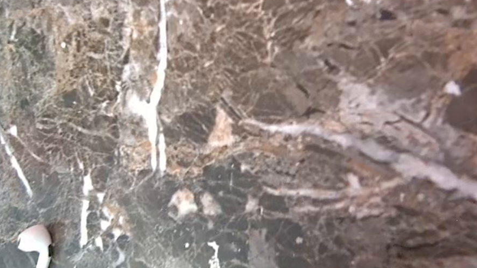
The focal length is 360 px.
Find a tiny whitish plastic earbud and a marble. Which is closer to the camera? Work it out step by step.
Tiny whitish plastic earbud: pixel (33, 240), depth ≈ 21.0 cm
Marble: pixel (357, 94), depth ≈ 11.5 cm
Depths: 11.5 < 21.0
Answer: marble
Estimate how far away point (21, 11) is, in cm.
21.5
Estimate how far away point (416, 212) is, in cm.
10.9
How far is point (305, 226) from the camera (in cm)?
12.9
